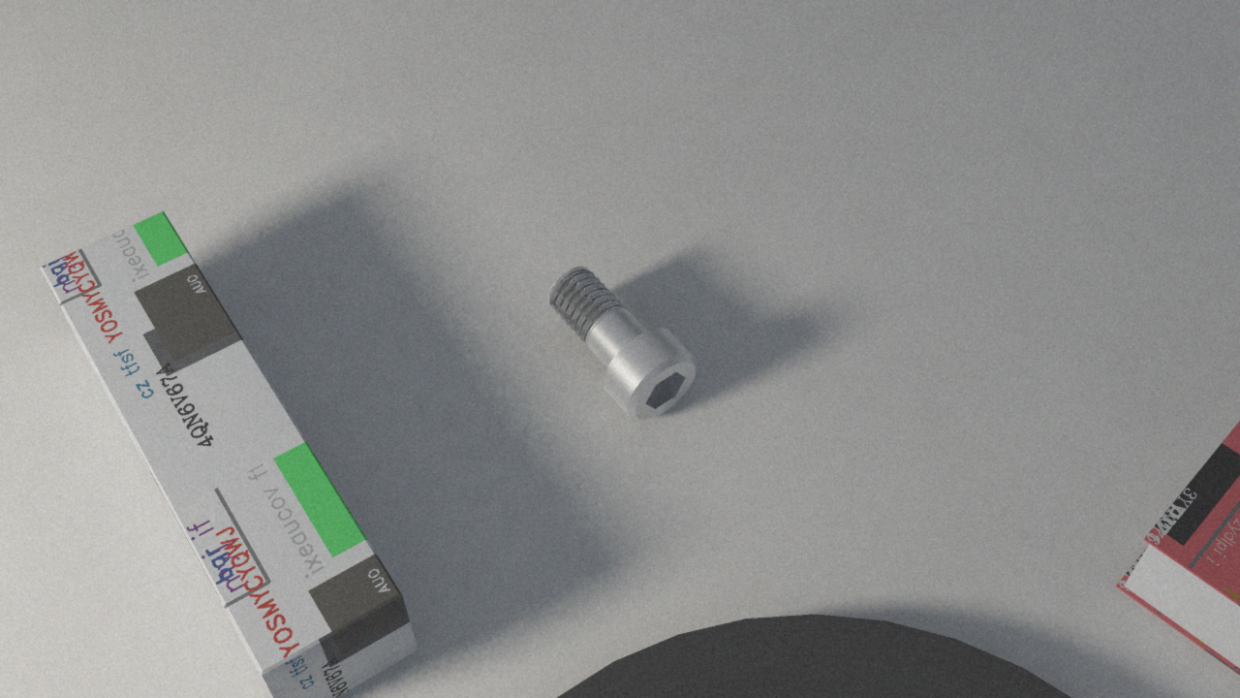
1. how far the box at column 232, row 465 from the bolt at column 624, row 346
Reply in plain English.
The distance of the box at column 232, row 465 from the bolt at column 624, row 346 is about 136 mm.
2. Estimate how far from the lens the bolt at column 624, row 346 is. Reply in plain English.
The distance from the camera to the bolt at column 624, row 346 is 522 mm.
3. What margin of depth does the spot at column 1016, row 329 have over the box at column 232, row 465? Reply in plain English.
Depth-wise, the spot at column 1016, row 329 exceeds the box at column 232, row 465 by 80 mm.
4. Tell me the distance from the viewpoint to the spot at column 723, row 643. Reply in plain English.
From the viewpoint of this photo, the spot at column 723, row 643 is 476 mm away.
5. depth from camera for the spot at column 1025, row 587
Reply in plain English.
The spot at column 1025, row 587 appears at a camera distance of 502 mm.
6. how far is the spot at column 707, row 638 from the spot at column 717, row 637 in real life
Reply in plain English.
From the spot at column 717, row 637 to the spot at column 707, row 638 it is 3 mm.
7. how far away is the spot at column 717, row 637 from the camera in this shot
Reply in plain English.
The spot at column 717, row 637 is at a depth of 477 mm.
